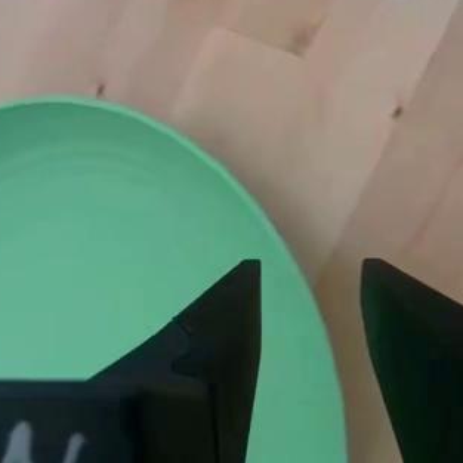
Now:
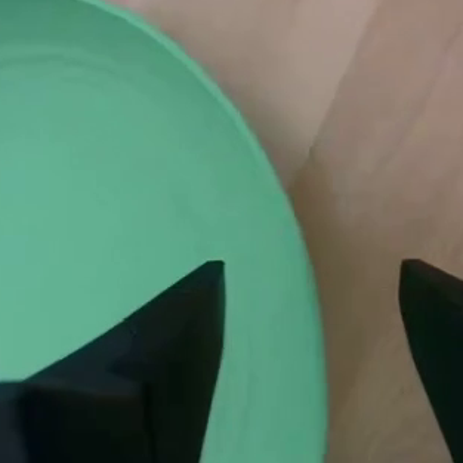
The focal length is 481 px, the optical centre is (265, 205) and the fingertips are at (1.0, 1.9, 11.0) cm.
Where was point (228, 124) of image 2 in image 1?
[250, 217]
